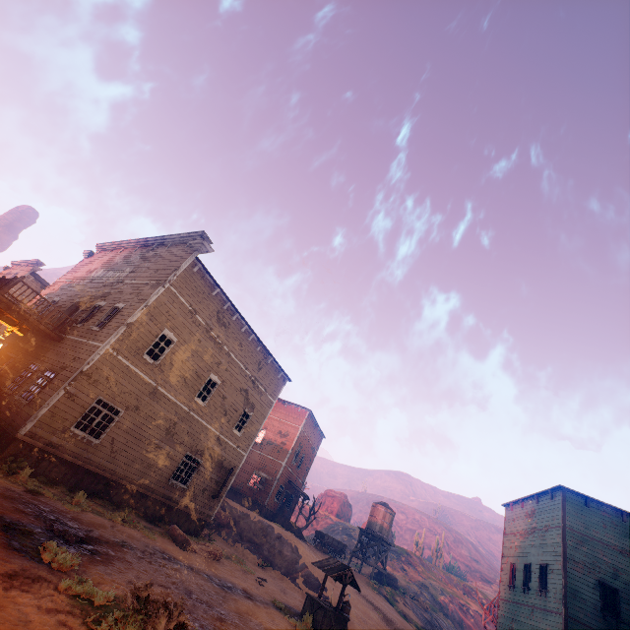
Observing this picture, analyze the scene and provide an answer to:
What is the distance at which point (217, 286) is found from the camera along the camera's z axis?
18188 millimetres

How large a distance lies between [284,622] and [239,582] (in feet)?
10.1

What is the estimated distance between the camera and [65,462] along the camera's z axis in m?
12.7

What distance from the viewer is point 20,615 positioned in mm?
4387

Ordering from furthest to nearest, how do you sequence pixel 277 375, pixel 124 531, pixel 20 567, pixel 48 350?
pixel 277 375 → pixel 48 350 → pixel 124 531 → pixel 20 567

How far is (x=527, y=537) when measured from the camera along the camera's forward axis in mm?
20875

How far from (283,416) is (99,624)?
3134cm

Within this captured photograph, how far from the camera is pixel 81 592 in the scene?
18.6 feet

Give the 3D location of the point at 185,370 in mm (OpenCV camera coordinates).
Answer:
(-6928, 2977, 16859)

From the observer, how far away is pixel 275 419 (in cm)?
3578

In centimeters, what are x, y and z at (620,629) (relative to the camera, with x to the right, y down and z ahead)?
(1473, 1516, 1518)

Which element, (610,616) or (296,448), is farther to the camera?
(296,448)

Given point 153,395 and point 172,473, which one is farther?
point 172,473

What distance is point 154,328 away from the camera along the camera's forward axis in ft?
50.0

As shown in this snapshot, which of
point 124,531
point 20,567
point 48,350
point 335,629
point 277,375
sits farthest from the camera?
point 277,375

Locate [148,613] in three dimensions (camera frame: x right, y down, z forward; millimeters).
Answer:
(-2893, 5179, 5461)

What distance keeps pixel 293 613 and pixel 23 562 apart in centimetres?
1153

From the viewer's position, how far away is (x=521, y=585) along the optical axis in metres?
19.8

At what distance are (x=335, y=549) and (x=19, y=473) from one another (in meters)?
32.1

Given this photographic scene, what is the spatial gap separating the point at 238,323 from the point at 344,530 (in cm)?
4323

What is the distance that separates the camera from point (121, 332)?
14.0m

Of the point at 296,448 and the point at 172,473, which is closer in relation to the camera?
the point at 172,473

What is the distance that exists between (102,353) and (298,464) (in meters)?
27.8
